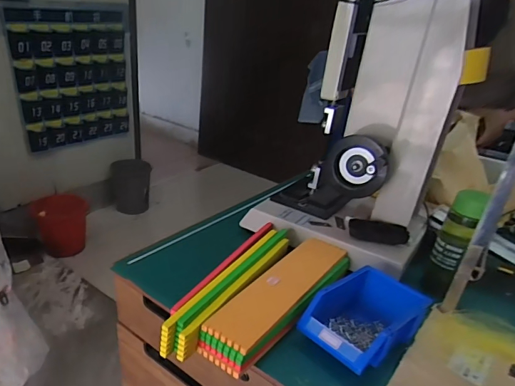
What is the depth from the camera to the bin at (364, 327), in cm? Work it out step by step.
Edges: (397, 280), (337, 360)
True size parallel to the image plane ≈ 16.5 cm
Size in the image = √((397 - 337)² + (360 - 280)²) = 100 px
Focal length ≈ 410 px
Distance = focal length · true size / size in the image = 410 · 16.5 / 100 = 67.7 cm
